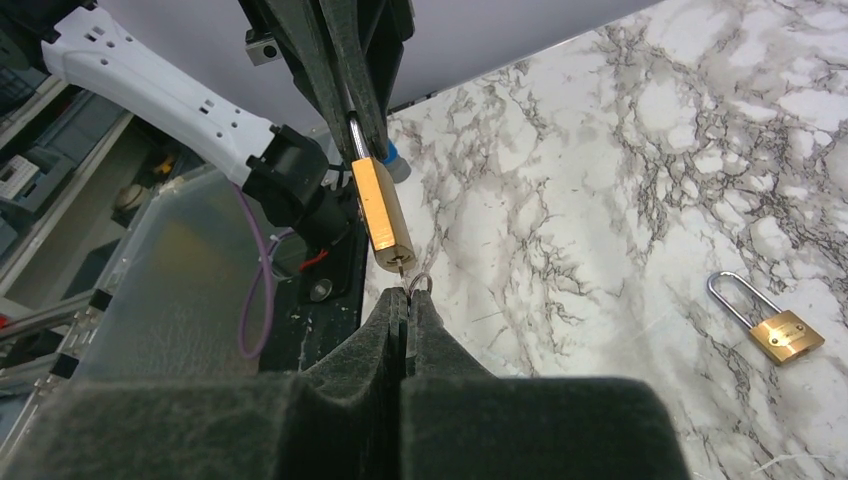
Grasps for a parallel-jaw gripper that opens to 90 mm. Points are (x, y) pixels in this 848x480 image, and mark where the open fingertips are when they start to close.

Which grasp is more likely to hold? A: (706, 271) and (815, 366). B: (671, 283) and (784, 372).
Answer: A

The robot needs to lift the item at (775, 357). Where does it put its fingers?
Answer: [[719, 342], [791, 291]]

